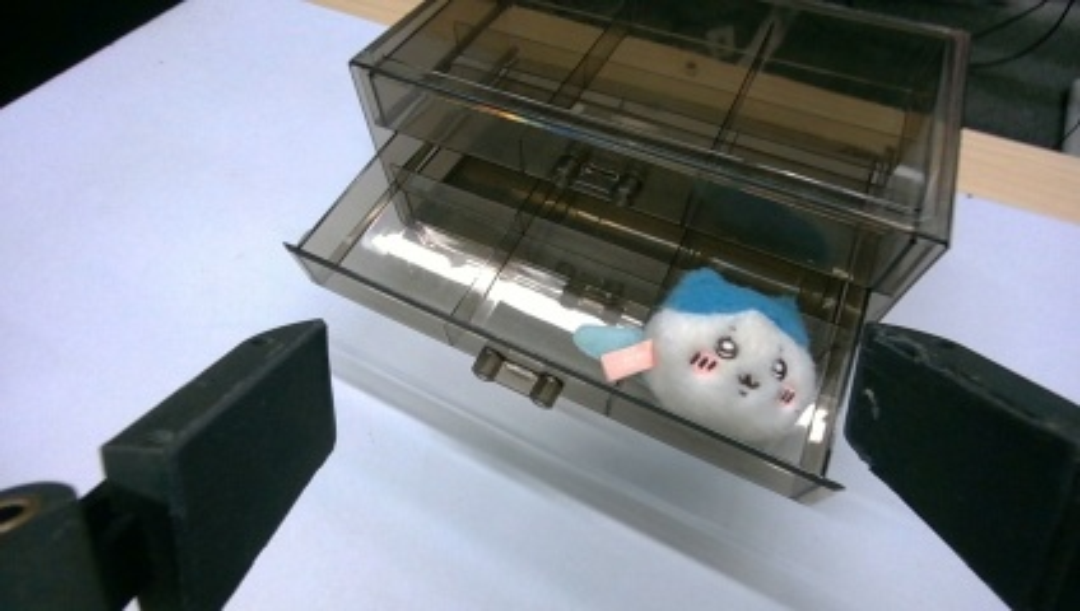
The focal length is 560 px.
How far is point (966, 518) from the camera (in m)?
0.071
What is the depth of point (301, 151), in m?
0.358
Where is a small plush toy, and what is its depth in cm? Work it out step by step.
Position in the image: (717, 352)
Edges: (675, 414), (727, 284)
Span in the image = sqrt((727 - 675)**2 + (414 - 284)**2) = 140 px
True span ~ 5.0 cm
Depth = focal length * true span / span in the image = 560 * 5.0 / 140 = 20.0 cm
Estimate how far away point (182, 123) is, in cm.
37.8
